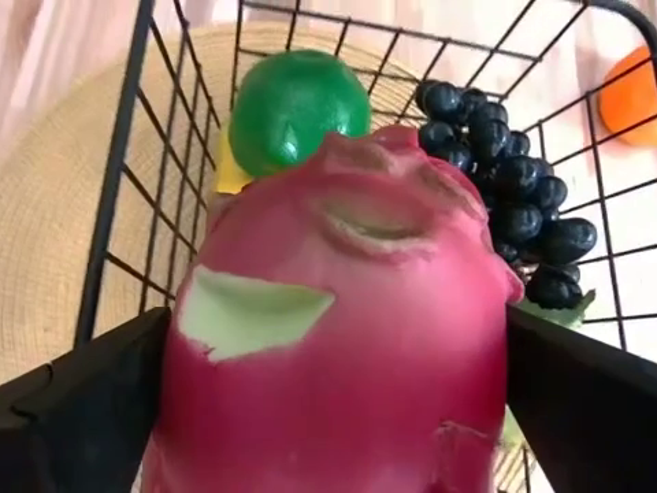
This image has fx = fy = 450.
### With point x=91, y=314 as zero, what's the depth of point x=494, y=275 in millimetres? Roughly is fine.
Around -28 millimetres.

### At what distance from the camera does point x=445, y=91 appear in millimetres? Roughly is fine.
Around 220 millimetres.

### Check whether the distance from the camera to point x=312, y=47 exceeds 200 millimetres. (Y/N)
Y.

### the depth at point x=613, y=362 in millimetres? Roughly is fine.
Around 76 millimetres.

